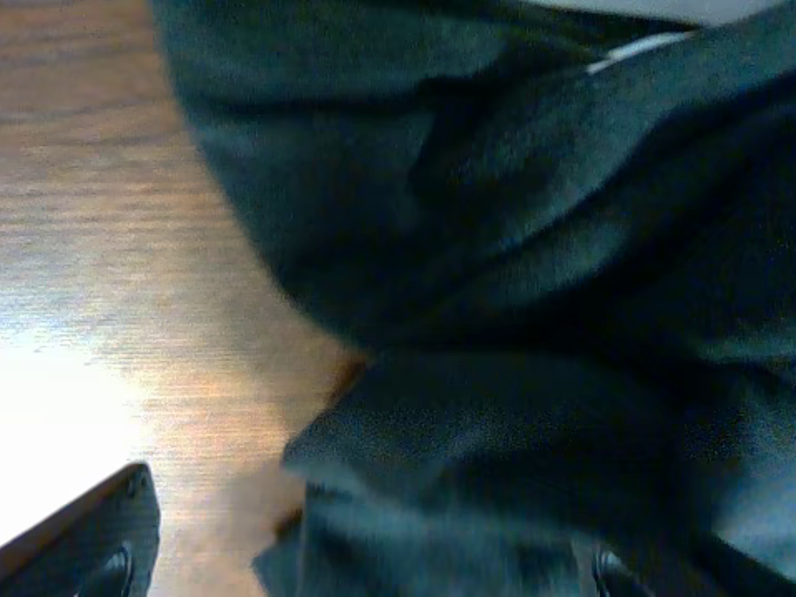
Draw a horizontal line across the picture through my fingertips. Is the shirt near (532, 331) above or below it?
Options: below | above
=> above
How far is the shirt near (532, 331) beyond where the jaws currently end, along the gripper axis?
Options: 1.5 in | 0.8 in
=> 1.5 in
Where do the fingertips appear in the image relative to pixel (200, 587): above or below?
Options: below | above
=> above
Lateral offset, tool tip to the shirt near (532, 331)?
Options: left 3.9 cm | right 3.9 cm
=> right 3.9 cm
